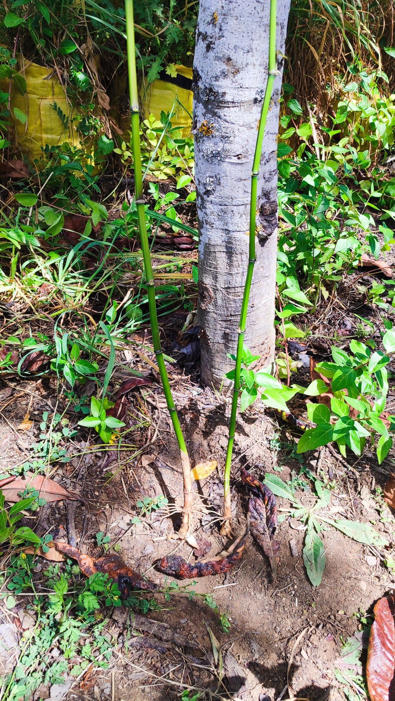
From where this photo was taken, how far away is pixel x=309, y=350 in cm? A rough figure will do. Roughly 104 cm.
Which is nearer to us in this shot, the yellow plastic sack seen at x=40, y=112 or the broad green leaf seen at x=358, y=532? The broad green leaf.
Please compare pixel x=213, y=511 and pixel x=314, y=244 and say which is nearer to the camera. Pixel x=213, y=511.
Guess how far pixel x=386, y=487 is from the lens. Give it in cm. A rough figure will do. Roughly 85 cm.
How far is the yellow plastic sack seen at x=40, y=112 from the broad green leaf seen at x=358, y=532 in cm? A rough figure will do. Roughly 112 cm.
Roughly how far is pixel x=314, y=244 from pixel x=386, y=487 in the actual scene in cm? A rough figure will do. Roughly 48 cm.
Distance from pixel x=309, y=350 to pixel x=213, y=511 in cm? A rough figure will do. Roughly 38 cm.
